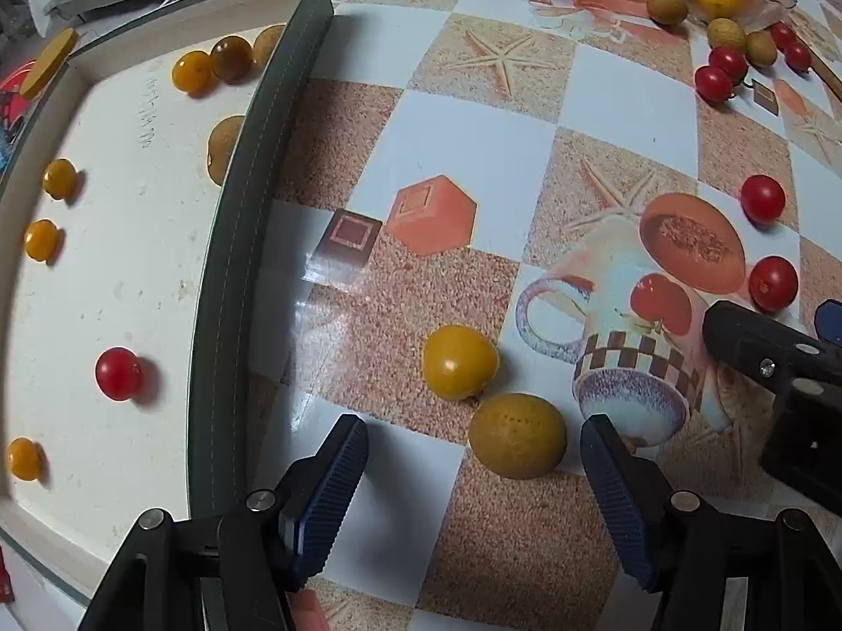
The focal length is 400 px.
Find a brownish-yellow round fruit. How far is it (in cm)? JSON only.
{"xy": [519, 434], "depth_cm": 10.4}
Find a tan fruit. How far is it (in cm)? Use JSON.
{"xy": [667, 5], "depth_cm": 15.7}
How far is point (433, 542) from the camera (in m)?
0.117
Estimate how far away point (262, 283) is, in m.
0.132
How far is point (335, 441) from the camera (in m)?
0.099
